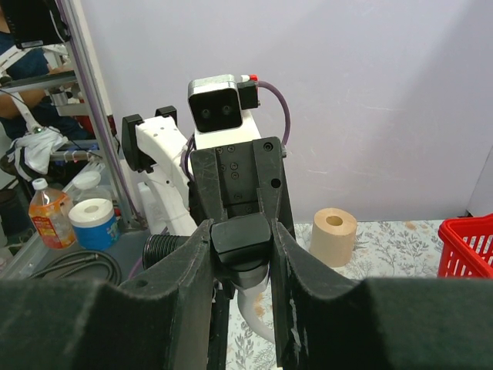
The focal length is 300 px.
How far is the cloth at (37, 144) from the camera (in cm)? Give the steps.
True size ~ 23.0 cm
Opposite edges: (19, 174), (48, 128)
Apparent size = sqrt((48 - 19)**2 + (174 - 128)**2) = 54 px
Distance = focal length * true size / apparent size = 300 * 23.0 / 54 = 127.8 cm
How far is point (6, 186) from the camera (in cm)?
214.9
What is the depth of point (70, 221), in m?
0.802
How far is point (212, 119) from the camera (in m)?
0.263
